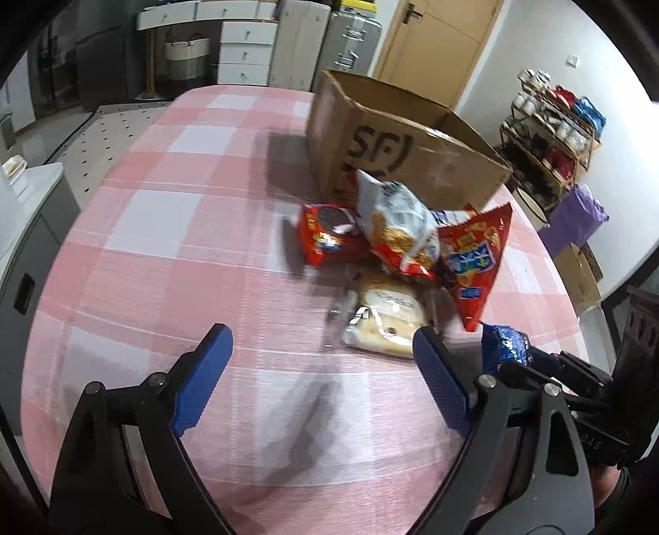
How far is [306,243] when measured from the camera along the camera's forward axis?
22.3cm

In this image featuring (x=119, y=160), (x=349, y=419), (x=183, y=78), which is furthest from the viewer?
(x=183, y=78)

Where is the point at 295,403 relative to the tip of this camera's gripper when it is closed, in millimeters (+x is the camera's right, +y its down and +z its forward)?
(-20, 69, 30)

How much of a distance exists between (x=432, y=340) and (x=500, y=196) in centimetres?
57.3

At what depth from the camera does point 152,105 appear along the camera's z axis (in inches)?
57.07

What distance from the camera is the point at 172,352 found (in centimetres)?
15.8

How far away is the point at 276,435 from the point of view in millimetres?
141

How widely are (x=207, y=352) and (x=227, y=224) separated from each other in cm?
18.5

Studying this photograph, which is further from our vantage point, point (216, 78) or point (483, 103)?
point (483, 103)

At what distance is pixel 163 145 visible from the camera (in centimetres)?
30.9

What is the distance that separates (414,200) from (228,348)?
7.11 inches

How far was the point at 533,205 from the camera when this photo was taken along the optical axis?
3.876ft

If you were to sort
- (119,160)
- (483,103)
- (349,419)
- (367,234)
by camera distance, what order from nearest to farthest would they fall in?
1. (349,419)
2. (367,234)
3. (119,160)
4. (483,103)

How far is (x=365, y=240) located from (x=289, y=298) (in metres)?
0.087

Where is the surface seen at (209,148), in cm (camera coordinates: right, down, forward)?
(-16.8, -16.1, 32.1)

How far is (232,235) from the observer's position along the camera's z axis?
240 mm

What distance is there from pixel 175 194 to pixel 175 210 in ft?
0.095

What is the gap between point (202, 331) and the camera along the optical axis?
17.5 centimetres

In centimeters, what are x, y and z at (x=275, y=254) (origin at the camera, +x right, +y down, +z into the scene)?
(-4.5, -0.3, 23.9)

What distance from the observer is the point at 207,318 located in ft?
0.603

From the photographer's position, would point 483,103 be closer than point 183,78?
No

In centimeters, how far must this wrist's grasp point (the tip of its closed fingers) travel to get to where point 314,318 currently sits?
8.0

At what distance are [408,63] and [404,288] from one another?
3.009m

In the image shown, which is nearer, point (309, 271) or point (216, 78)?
point (309, 271)

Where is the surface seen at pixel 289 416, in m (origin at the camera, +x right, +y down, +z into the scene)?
(-0.024, 0.112, 0.153)

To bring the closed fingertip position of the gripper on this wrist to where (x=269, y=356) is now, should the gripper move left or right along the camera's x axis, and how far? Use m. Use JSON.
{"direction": "left", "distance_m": 0.041}

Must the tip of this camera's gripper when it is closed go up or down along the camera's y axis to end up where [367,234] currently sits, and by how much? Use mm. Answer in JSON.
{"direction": "up", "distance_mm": 55}
